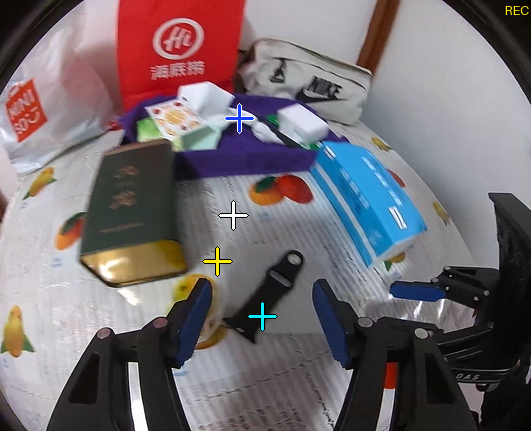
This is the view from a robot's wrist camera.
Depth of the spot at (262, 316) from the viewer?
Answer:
6.2 inches
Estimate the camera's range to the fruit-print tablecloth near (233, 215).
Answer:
8.3 inches
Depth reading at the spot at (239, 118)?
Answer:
10.8 inches
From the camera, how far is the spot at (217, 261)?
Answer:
7.0 inches
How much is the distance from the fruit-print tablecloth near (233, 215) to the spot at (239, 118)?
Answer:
6.6 inches
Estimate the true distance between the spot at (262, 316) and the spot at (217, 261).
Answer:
2.5 inches
